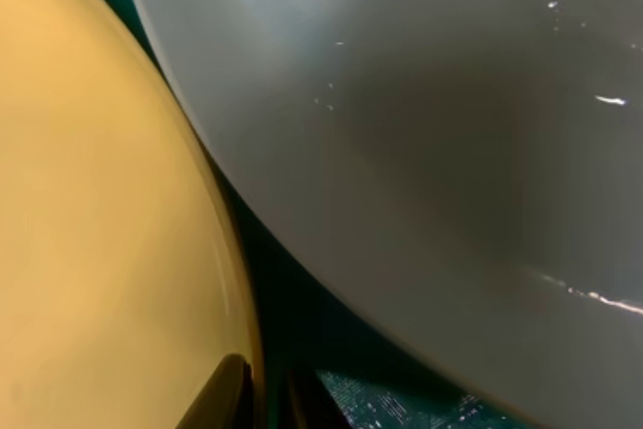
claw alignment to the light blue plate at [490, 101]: 35 mm to the right, then 47 mm up
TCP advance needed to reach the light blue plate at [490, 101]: 10 mm
